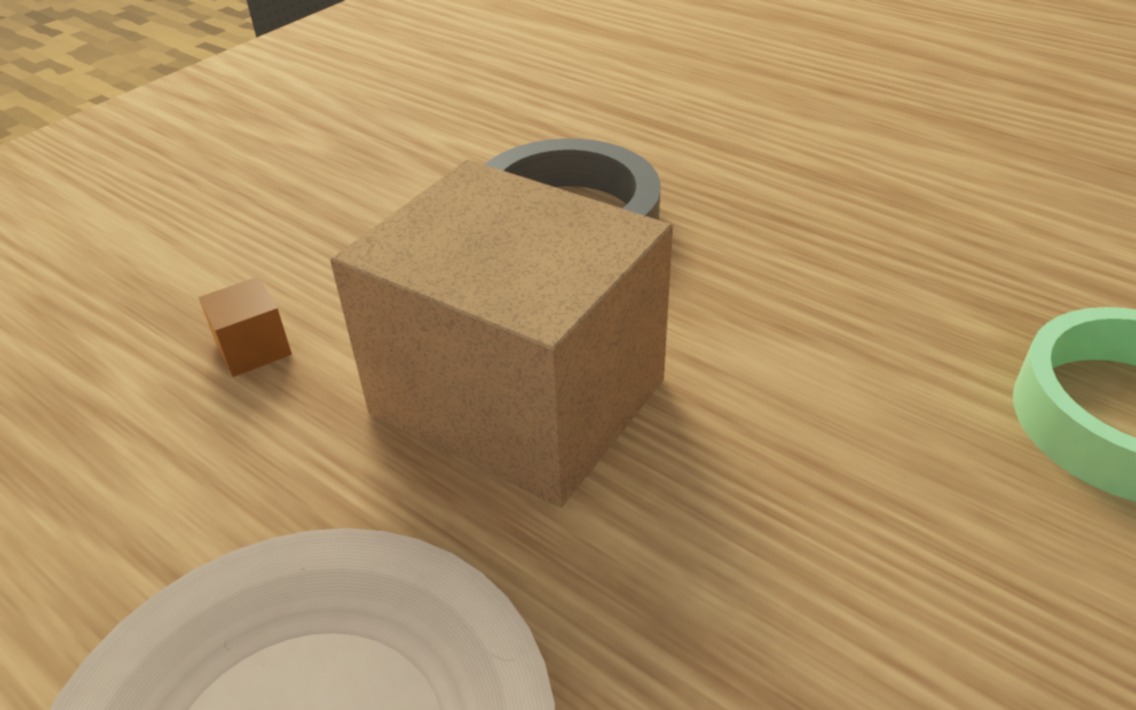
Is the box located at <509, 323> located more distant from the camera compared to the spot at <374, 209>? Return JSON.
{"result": false}
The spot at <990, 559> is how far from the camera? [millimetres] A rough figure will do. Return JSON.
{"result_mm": 329}
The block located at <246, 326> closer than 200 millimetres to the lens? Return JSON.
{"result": false}
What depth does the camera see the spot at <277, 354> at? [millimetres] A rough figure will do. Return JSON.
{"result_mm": 419}
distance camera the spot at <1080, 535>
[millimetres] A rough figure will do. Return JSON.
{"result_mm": 335}
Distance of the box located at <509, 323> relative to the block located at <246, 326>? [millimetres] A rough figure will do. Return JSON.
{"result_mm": 156}
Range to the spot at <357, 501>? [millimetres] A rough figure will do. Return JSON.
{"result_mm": 357}
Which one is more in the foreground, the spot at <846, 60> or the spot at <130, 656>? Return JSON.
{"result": "spot at <130, 656>"}
